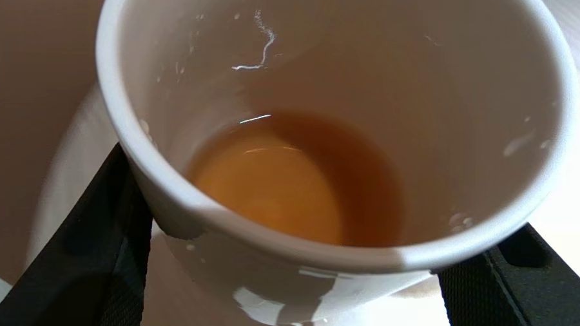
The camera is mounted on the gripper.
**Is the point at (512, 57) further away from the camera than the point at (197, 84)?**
no

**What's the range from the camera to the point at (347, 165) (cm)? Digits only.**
16.7

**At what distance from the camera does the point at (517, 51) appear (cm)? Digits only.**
10.5

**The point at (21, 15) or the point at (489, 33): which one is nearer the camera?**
point at (489, 33)

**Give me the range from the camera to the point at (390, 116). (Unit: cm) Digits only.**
15.1

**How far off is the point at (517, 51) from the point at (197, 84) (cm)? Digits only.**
9.2

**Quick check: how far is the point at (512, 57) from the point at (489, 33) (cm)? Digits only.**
1.0

